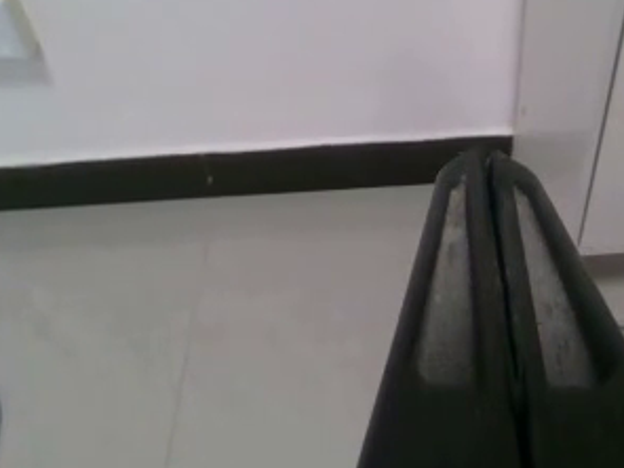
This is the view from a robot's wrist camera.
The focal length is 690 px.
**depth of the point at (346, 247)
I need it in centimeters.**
90

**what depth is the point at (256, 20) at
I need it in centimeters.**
80

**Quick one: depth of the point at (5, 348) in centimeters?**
86

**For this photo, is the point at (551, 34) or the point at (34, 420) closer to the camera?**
point at (551, 34)

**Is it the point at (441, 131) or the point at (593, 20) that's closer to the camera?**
point at (593, 20)

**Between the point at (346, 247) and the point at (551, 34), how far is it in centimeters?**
38

